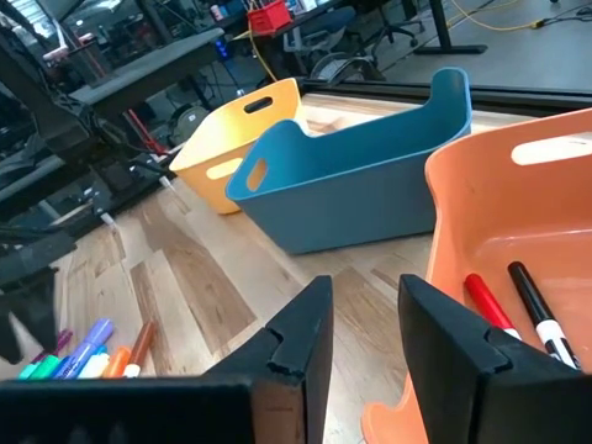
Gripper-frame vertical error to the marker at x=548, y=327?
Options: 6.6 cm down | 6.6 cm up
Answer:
6.6 cm down
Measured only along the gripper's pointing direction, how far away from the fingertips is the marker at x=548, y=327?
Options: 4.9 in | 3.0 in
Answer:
3.0 in
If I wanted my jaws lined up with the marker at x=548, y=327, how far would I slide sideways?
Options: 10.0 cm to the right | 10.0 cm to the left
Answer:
10.0 cm to the right
